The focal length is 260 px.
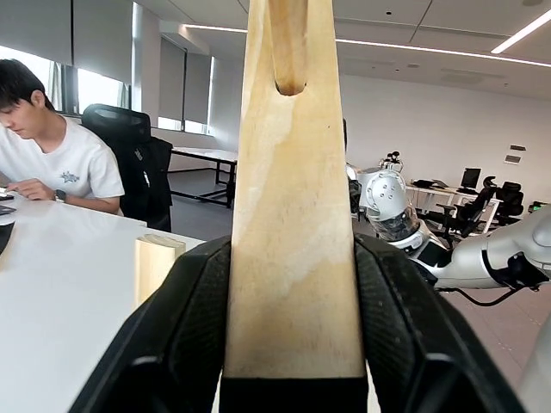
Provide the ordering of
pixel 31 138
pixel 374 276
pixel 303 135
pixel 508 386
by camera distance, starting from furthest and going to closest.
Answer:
pixel 31 138, pixel 303 135, pixel 374 276, pixel 508 386

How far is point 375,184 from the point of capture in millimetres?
346

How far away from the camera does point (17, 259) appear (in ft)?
1.83

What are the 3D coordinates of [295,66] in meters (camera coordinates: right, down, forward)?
(0.004, -0.053, 0.089)

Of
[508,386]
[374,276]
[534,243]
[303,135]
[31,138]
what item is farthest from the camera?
[31,138]

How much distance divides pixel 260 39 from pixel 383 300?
102mm

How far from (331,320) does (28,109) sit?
1188 mm

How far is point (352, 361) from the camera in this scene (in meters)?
0.07

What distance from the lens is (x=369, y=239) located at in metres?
0.08

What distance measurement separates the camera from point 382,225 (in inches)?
14.44

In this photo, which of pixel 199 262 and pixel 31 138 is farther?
pixel 31 138

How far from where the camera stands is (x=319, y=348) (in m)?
0.07

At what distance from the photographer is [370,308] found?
6.9 cm

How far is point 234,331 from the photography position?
0.07m

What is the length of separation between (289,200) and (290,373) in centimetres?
5.0

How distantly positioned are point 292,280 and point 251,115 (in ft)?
0.19

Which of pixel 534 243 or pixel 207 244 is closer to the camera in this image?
pixel 207 244

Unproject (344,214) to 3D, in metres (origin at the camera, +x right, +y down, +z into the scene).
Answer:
(0.019, -0.003, 0.082)

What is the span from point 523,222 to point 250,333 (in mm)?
394

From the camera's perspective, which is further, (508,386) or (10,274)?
(10,274)

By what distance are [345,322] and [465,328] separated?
2.8cm

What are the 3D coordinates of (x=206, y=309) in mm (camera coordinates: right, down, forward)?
(-19, 21, 64)

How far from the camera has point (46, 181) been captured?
0.95 metres
